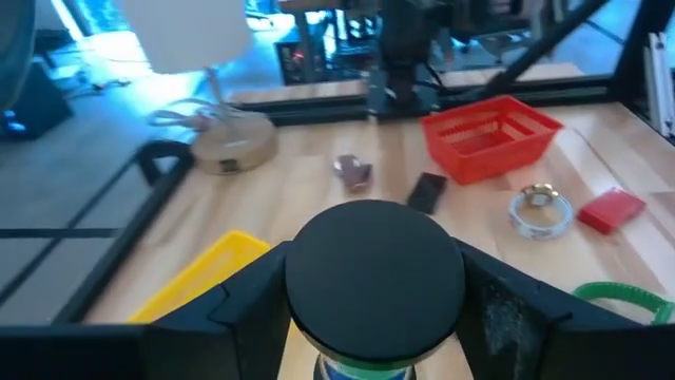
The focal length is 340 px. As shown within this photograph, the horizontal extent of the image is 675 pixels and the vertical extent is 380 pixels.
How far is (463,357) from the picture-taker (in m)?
0.289

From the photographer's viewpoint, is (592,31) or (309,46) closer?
(309,46)

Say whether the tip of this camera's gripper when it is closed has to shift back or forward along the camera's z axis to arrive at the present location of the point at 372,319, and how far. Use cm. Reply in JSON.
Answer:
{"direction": "back", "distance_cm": 3.3}

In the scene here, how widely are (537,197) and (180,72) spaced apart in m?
0.463

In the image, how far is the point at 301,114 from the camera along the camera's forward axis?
2.124 ft

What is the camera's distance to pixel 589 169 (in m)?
0.450

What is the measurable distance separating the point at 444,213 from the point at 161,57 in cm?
40.7

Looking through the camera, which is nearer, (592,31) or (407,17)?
(407,17)

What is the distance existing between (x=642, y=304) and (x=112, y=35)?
5.817 meters

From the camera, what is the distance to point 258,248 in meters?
0.345

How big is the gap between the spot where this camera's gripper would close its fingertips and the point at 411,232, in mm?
22

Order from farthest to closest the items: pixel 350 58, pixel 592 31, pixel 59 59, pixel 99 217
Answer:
1. pixel 59 59
2. pixel 592 31
3. pixel 350 58
4. pixel 99 217

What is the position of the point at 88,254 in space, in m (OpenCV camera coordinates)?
(-1.259, 0.308, 1.692)

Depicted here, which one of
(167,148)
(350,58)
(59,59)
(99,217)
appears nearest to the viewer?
(167,148)

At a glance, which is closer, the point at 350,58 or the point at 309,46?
the point at 309,46

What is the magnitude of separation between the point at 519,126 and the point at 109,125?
3317mm

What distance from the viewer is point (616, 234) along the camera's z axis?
14.34 inches

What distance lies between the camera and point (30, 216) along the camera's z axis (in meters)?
2.013

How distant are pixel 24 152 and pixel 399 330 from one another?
365.5cm

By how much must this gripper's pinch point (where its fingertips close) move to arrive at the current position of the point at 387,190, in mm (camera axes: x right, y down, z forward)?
(56, -23, 361)

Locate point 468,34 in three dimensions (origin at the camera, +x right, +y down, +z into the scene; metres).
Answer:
(0.136, -0.168, 0.358)

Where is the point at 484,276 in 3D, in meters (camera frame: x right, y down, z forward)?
(0.034, 0.019, 0.079)

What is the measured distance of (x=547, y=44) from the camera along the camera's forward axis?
0.525 m

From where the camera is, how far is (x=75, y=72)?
3575mm

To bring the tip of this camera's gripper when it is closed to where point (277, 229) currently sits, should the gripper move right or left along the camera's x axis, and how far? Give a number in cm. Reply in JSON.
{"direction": "left", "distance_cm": 8.9}

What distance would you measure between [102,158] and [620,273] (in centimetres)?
292.6

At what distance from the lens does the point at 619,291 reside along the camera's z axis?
30.0 centimetres
